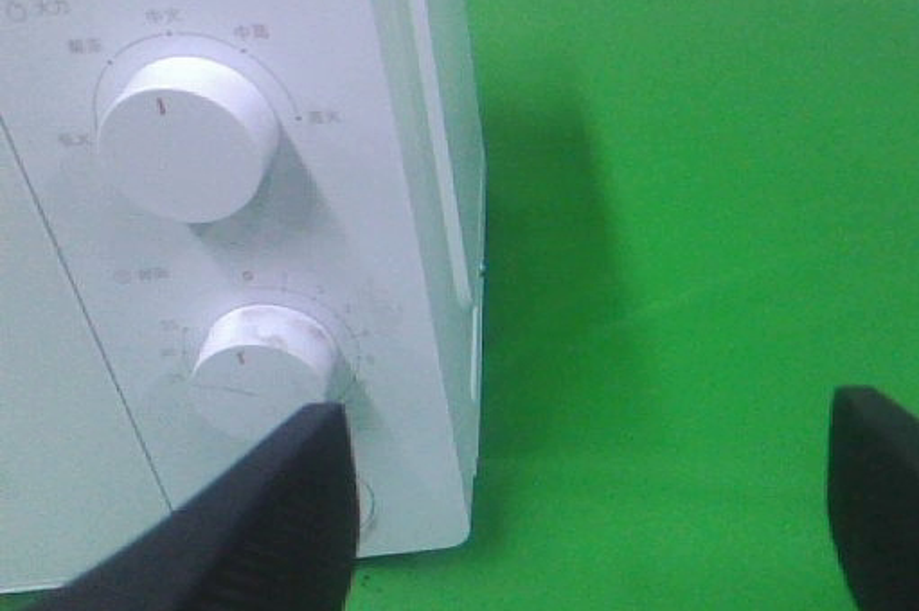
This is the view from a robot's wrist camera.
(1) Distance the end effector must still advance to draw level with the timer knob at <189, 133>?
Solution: Approx. 3.9in.
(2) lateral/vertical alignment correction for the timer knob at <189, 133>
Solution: Left by 3.4in, then up by 0.7in.
